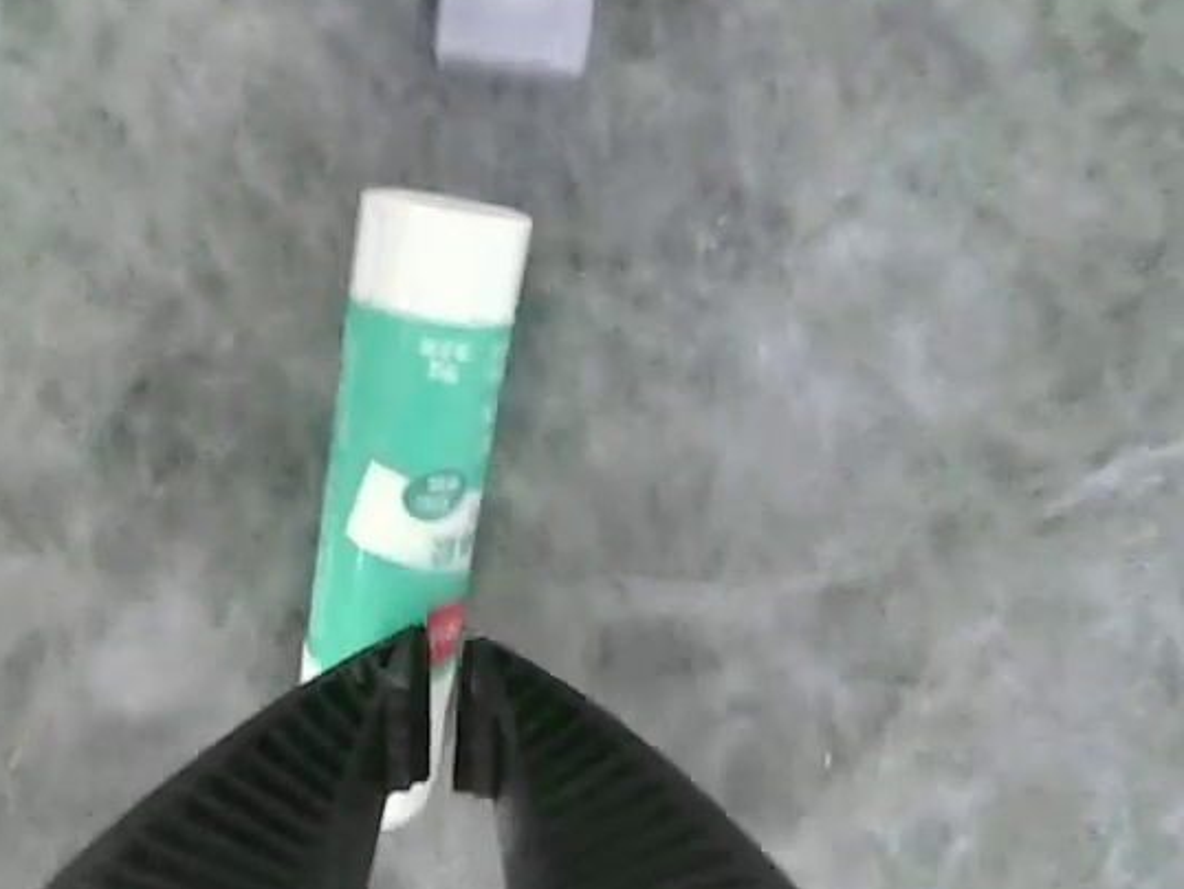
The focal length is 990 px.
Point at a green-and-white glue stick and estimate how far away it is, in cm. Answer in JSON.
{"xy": [439, 262], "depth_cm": 10.7}
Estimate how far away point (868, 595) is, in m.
0.137
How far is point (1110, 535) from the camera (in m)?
0.135
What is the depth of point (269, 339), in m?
0.130
